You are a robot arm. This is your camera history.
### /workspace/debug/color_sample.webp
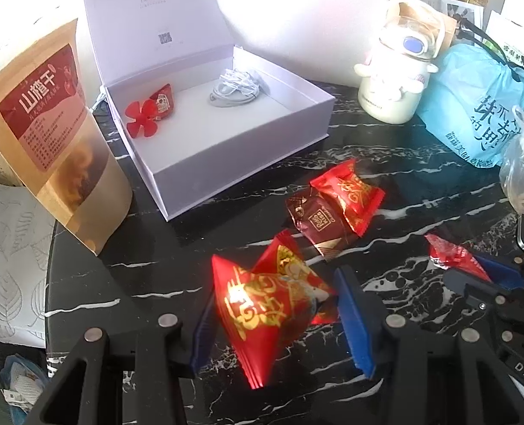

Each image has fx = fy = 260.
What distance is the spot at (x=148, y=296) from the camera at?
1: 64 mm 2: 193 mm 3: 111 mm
2

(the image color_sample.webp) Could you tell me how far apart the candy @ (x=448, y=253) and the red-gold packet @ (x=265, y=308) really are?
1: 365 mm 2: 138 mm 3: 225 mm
2

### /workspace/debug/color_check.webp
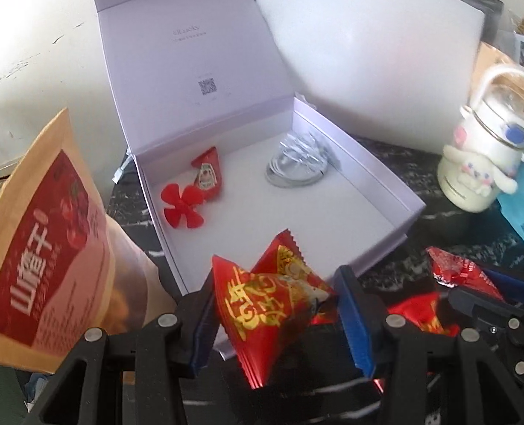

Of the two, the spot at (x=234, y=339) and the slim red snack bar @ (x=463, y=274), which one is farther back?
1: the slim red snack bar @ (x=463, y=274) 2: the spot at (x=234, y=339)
1

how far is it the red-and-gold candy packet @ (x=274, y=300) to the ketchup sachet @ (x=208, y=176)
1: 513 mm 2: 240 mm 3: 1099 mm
2

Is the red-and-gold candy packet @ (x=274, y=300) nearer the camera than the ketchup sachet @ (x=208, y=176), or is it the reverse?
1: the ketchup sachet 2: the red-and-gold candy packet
2

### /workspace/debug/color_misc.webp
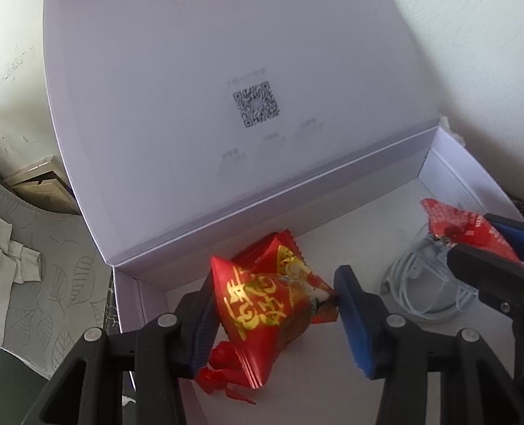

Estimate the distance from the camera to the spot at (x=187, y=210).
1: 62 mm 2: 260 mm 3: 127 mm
3

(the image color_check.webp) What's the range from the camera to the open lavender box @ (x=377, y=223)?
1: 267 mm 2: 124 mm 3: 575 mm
1

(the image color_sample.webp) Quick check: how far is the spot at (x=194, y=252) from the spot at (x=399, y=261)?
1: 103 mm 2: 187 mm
2

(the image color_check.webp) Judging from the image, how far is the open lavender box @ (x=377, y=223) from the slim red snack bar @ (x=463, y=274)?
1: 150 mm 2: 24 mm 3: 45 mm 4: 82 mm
1

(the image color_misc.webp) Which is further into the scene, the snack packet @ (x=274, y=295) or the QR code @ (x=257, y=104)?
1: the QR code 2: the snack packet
1

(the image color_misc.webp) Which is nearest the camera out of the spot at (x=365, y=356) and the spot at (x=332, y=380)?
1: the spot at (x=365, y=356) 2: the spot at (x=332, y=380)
1

